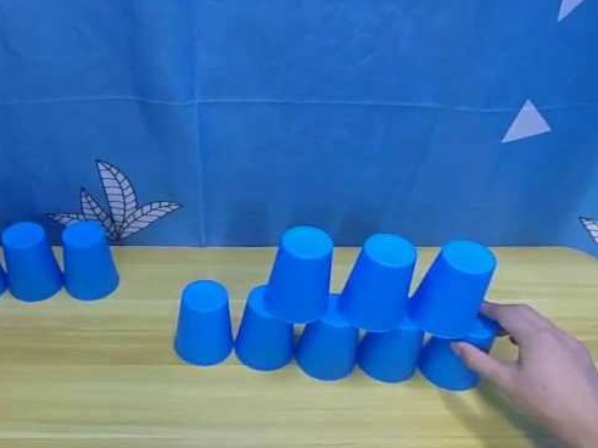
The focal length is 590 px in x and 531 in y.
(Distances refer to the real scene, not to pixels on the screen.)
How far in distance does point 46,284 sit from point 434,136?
17.69 inches

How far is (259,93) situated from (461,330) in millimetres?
309

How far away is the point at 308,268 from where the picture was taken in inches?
19.75

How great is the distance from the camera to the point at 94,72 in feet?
1.777

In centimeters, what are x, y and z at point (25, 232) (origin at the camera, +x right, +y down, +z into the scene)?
(-28.3, 1.0, 58.3)

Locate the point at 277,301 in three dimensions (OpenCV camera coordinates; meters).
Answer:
(-0.020, 0.079, 0.541)

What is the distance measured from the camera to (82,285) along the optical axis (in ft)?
2.035

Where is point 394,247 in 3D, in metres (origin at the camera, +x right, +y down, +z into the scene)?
(0.078, 0.022, 0.509)

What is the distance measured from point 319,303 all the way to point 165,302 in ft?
0.646

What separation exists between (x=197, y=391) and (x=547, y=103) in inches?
18.31

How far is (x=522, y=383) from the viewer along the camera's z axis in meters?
0.505

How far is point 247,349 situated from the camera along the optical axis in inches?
23.00

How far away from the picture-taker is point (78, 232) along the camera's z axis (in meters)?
0.593

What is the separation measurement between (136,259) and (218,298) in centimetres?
19.5

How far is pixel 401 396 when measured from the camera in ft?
1.936

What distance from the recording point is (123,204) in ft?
2.162

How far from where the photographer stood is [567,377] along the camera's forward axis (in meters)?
0.491
